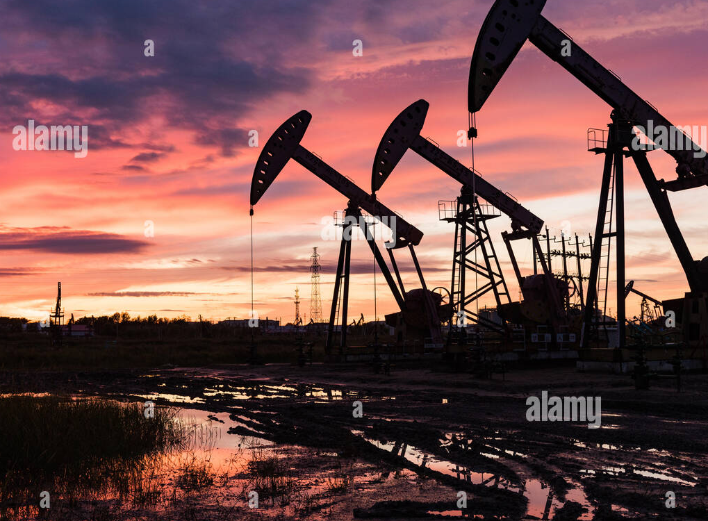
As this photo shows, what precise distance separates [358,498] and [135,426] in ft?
20.1

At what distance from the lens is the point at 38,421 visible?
1028cm

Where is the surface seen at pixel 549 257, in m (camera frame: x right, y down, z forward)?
(17.26, -0.27, 62.23)

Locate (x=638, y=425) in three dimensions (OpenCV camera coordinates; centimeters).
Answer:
(440, 256, 1090)

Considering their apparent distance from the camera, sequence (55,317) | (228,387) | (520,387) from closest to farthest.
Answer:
1. (520,387)
2. (228,387)
3. (55,317)

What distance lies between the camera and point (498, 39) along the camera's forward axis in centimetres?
1823

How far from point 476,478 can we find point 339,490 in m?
1.47

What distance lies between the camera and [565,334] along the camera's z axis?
102 ft

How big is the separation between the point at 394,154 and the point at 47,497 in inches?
993

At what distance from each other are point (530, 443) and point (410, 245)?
24.7 m

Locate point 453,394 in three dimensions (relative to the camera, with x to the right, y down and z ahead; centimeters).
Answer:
(246, 332, 1742)

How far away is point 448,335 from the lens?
26.0 meters

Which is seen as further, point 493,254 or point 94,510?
point 493,254

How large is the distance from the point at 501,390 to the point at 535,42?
9585 mm

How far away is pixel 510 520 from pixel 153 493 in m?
3.60

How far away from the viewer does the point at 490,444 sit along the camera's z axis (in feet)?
31.0

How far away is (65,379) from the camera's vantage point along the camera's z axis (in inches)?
993

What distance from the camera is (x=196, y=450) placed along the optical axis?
33.1 feet

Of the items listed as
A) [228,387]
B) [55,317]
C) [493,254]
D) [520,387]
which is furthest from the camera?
[55,317]

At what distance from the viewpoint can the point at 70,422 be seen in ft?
36.3

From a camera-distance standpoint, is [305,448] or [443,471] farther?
[305,448]

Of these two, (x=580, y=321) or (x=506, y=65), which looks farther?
(x=580, y=321)

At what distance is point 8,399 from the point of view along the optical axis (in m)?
14.0
